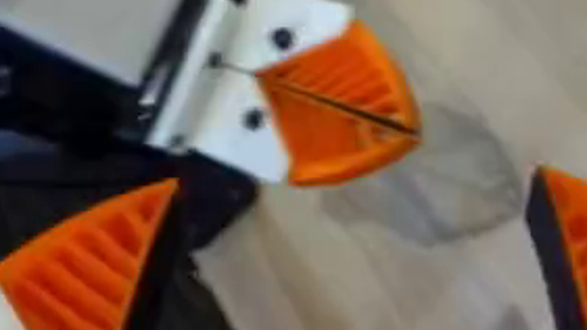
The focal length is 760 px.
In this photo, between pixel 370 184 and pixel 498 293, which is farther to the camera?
pixel 370 184

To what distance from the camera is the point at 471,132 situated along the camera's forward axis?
47.5 cm

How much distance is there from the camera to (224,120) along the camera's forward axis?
34.6 cm

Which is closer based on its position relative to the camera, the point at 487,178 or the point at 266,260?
the point at 487,178

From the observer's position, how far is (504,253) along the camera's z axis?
0.451 meters

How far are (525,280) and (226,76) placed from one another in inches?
8.66

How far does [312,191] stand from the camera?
0.524 m

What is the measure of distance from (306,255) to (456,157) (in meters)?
0.122

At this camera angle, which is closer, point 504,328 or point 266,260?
point 504,328

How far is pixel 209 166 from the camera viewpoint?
0.561m

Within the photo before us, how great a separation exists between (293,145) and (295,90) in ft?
0.079

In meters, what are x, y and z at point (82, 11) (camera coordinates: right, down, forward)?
(-0.088, -0.065, 0.326)

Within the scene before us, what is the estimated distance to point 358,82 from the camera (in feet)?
1.054

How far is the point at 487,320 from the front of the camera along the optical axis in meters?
0.449

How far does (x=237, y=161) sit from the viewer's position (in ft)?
1.116

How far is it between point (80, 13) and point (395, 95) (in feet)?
0.448

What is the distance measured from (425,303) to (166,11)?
24.1 cm

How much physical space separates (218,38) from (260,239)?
225 mm

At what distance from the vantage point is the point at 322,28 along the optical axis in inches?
12.93

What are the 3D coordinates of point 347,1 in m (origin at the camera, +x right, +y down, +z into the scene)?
(0.039, -0.117, 0.540)

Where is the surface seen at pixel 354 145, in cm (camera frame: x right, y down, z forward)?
(2.6, -0.9, 32.5)
